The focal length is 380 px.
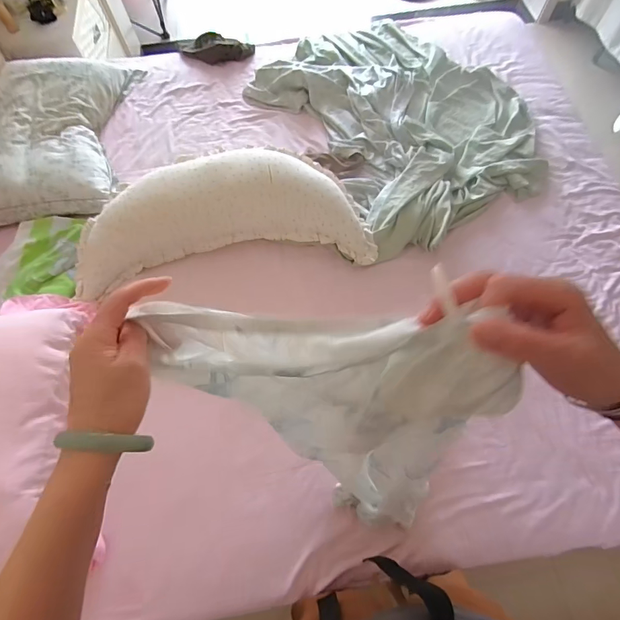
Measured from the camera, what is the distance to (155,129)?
1280 mm

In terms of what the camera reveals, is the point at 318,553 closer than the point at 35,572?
No

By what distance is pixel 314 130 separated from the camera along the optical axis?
1246 millimetres

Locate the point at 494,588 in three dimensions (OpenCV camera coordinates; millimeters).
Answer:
(600, 906, 1230)

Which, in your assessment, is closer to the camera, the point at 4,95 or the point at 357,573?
the point at 357,573

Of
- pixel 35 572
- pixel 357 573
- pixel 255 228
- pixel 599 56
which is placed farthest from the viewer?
pixel 599 56

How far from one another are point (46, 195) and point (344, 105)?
95.9cm

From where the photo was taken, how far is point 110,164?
4.000ft

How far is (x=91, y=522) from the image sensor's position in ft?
0.890

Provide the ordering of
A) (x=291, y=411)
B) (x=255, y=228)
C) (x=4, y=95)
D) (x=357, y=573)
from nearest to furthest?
(x=291, y=411) → (x=357, y=573) → (x=255, y=228) → (x=4, y=95)

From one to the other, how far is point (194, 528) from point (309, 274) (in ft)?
2.175

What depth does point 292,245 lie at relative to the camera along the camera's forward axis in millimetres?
1068

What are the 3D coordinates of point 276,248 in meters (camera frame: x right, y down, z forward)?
(-0.096, -0.174, 1.072)

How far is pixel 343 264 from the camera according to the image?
3.389ft

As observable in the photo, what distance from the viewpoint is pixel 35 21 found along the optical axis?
57.53 inches

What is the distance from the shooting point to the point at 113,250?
3.329 feet

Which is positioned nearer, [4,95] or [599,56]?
[4,95]

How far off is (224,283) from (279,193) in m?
0.292

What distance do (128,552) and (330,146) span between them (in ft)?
3.933

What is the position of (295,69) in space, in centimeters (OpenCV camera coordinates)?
(-4.8, -79.2, 124.7)

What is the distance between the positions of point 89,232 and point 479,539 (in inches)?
47.66

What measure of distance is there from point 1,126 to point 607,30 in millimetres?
2535

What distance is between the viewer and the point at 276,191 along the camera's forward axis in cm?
96.7
